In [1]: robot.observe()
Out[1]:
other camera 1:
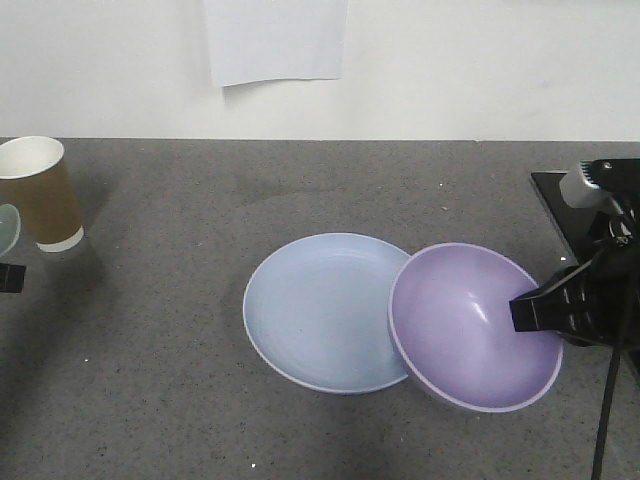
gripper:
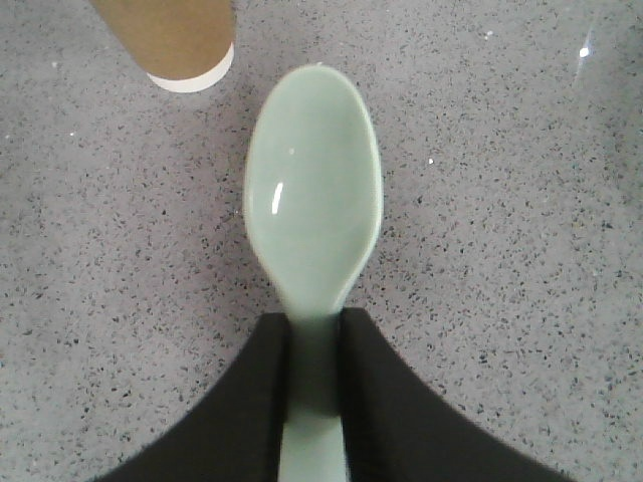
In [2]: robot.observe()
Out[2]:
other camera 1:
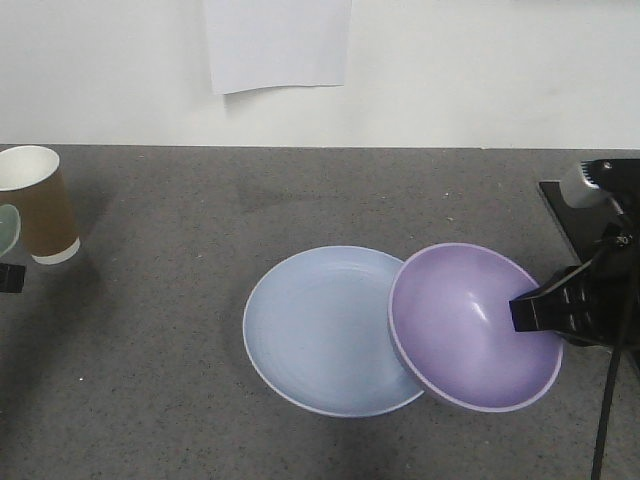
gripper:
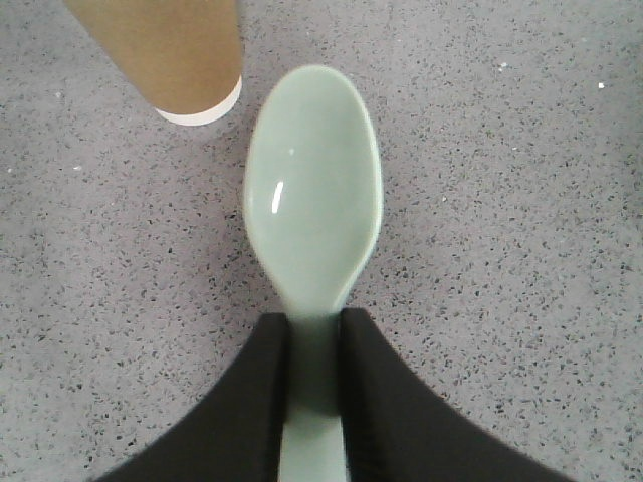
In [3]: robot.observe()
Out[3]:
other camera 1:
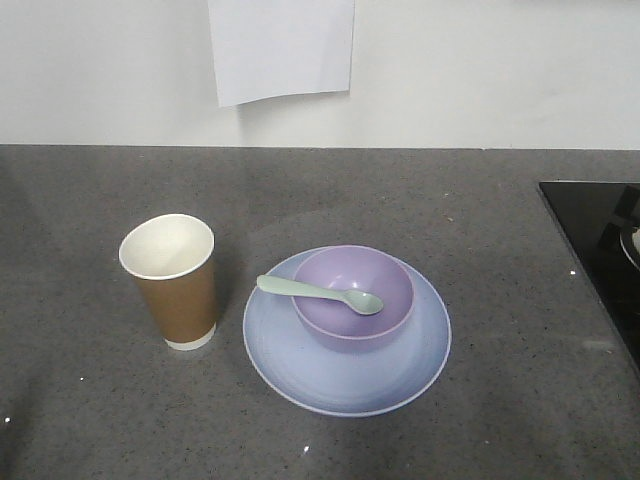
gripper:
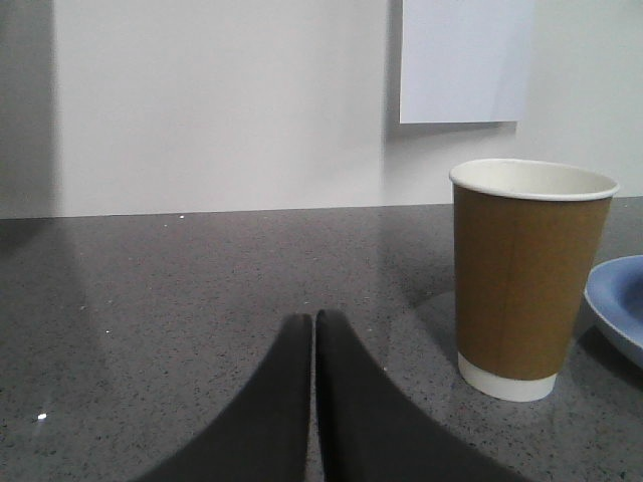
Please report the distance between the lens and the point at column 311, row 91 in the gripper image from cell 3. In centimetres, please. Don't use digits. sixty-five centimetres
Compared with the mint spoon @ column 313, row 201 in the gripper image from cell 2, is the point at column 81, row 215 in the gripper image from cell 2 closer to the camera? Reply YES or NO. NO
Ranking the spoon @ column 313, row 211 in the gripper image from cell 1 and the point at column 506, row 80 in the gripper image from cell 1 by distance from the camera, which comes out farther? the point at column 506, row 80 in the gripper image from cell 1
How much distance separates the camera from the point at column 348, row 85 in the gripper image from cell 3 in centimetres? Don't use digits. sixty-five centimetres
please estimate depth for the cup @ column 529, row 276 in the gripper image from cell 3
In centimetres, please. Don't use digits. twenty-six centimetres
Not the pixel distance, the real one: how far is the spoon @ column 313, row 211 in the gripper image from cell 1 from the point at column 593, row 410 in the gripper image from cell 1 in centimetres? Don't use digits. twenty centimetres
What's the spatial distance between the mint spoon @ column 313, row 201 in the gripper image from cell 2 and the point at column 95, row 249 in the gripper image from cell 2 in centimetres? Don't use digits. nineteen centimetres
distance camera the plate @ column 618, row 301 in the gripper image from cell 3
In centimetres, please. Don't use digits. thirty-nine centimetres
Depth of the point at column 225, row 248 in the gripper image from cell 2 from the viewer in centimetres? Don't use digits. twenty-seven centimetres
